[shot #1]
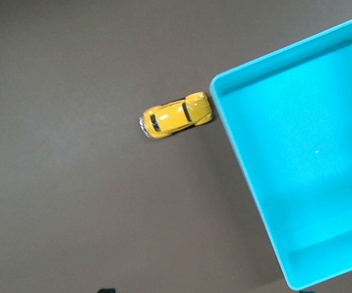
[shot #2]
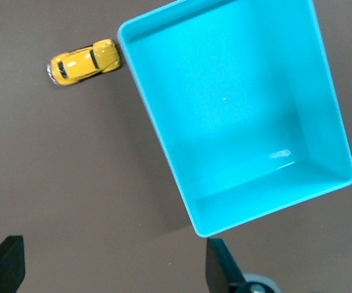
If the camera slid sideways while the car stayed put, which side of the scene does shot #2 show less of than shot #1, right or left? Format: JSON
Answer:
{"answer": "left"}
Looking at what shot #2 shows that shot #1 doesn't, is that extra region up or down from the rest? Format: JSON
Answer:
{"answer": "down"}
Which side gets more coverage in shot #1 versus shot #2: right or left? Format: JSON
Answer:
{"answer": "left"}
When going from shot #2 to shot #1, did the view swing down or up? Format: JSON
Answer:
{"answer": "up"}
